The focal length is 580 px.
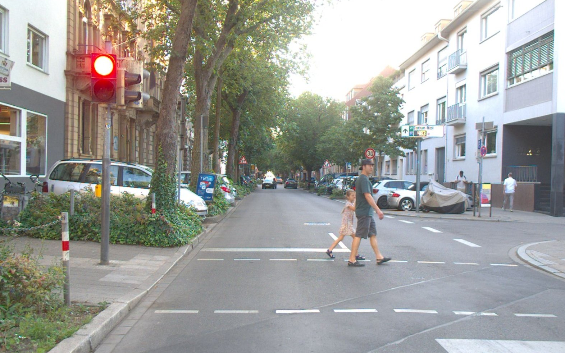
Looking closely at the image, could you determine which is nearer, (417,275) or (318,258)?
(417,275)

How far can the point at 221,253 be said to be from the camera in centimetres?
1139

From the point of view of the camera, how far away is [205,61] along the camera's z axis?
24405mm

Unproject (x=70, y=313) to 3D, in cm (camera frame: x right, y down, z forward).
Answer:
(-220, 136, 600)

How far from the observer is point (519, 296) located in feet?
25.5

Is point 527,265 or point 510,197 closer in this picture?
point 527,265

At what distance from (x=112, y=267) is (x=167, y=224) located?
2763 millimetres

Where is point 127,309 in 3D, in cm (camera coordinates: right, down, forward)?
(-174, 142, 649)

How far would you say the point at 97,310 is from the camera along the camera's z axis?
6218 mm

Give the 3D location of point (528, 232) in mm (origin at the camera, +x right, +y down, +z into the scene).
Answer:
(6959, 1508, 16426)

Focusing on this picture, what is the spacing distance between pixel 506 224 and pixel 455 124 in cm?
1809

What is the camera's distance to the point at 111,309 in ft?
20.3

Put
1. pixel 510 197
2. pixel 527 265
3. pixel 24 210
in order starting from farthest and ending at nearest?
pixel 510 197 > pixel 24 210 > pixel 527 265

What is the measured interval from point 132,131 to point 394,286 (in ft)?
92.9

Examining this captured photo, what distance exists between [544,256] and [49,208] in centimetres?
1011

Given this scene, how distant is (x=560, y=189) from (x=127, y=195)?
17.8 meters

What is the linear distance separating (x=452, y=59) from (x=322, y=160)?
32.2 meters

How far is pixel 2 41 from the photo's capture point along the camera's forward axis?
59.4 feet

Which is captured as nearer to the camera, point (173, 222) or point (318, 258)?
point (318, 258)

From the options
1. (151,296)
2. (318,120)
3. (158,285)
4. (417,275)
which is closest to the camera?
(151,296)

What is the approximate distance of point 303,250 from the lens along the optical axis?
11.9m

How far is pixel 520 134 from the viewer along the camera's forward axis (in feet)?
95.4

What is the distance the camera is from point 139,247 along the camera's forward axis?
37.2 feet
